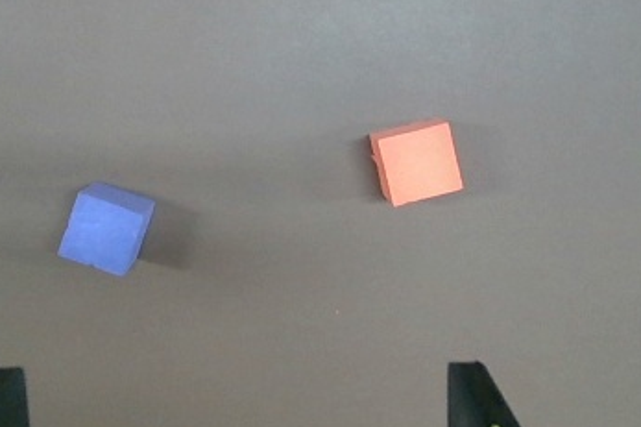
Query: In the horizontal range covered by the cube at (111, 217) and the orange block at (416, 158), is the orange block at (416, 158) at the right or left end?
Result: right
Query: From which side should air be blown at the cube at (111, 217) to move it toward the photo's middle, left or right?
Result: left
